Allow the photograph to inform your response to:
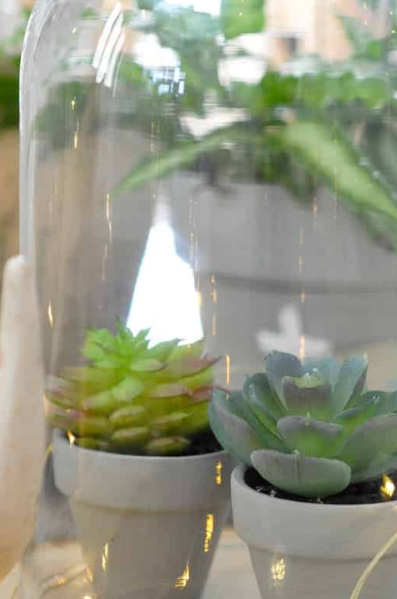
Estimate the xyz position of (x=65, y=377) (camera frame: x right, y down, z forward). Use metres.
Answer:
(-0.06, 0.04, 0.55)

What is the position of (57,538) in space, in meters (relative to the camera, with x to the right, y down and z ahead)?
(-0.07, 0.11, 0.56)

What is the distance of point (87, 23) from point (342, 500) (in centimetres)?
24

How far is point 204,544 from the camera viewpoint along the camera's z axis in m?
0.52

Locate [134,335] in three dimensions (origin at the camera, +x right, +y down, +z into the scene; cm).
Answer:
(-3, 2, 52)

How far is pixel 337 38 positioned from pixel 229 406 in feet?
0.80

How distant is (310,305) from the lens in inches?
29.4

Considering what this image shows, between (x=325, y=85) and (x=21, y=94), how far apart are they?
0.18 meters

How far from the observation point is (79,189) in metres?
0.57

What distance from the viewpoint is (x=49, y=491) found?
0.56 metres

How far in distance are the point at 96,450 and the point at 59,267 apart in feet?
0.32

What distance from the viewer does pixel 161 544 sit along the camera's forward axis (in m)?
0.51

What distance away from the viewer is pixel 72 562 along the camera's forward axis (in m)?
0.55

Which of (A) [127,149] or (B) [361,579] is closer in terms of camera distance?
(B) [361,579]

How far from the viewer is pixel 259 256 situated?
2.14 feet

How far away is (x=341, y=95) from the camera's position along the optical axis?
669 mm

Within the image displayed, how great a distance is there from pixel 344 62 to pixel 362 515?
294 mm

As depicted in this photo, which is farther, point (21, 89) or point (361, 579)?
point (21, 89)

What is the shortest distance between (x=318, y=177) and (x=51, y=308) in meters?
0.17

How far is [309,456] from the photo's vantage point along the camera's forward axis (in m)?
0.46

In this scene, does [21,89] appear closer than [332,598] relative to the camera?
No
